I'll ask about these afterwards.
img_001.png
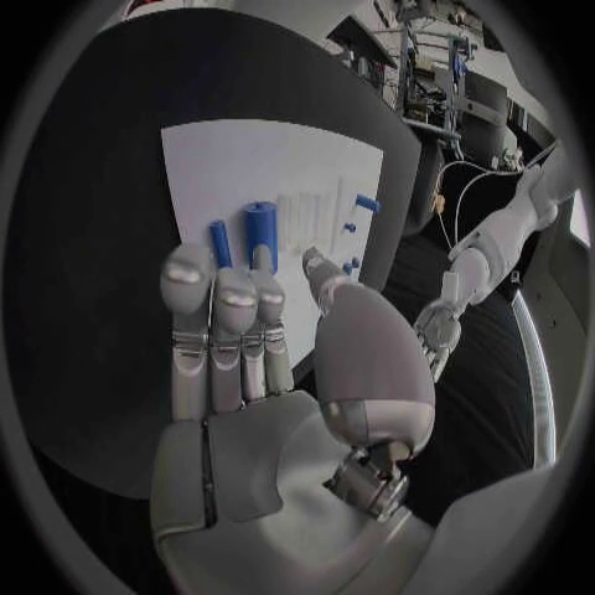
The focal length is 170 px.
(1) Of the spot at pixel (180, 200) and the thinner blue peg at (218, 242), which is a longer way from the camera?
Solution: the thinner blue peg at (218, 242)
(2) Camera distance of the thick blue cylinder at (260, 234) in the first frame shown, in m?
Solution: 0.150 m
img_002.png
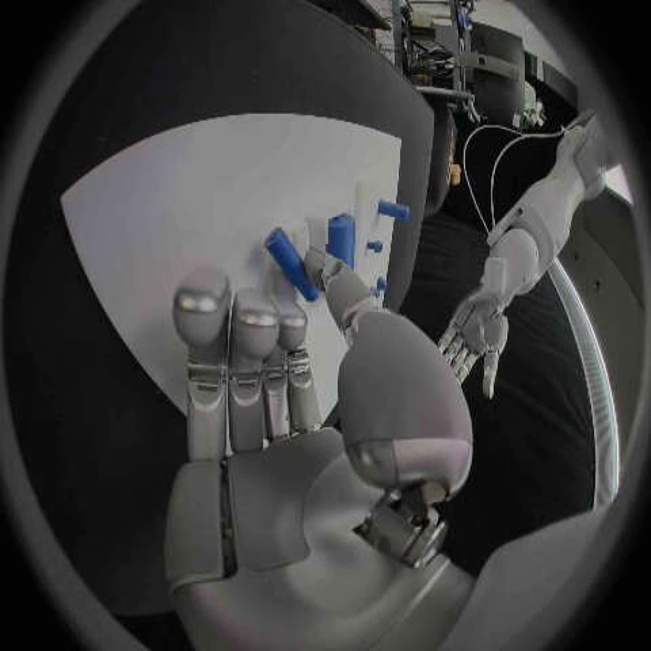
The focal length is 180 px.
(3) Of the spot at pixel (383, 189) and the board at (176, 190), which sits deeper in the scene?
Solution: the spot at pixel (383, 189)
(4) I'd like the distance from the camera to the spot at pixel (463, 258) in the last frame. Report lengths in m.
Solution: 1.459 m
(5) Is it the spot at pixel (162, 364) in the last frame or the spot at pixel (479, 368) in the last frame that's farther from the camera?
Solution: the spot at pixel (479, 368) in the last frame
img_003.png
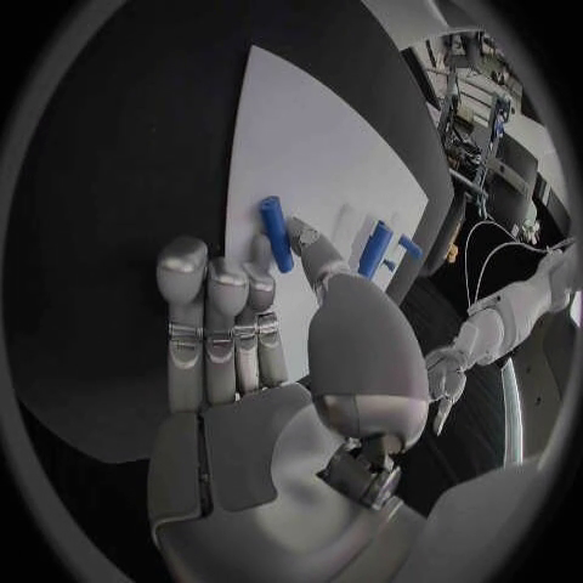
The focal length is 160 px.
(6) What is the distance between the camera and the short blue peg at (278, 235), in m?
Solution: 0.115 m
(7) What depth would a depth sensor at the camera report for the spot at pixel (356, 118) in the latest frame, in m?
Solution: 0.100 m
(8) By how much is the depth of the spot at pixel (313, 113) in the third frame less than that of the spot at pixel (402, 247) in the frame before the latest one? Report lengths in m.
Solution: 0.367 m
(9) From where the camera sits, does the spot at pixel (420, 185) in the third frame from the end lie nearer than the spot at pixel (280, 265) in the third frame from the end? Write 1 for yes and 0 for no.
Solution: 0
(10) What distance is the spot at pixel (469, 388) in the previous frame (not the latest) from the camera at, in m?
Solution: 0.774 m
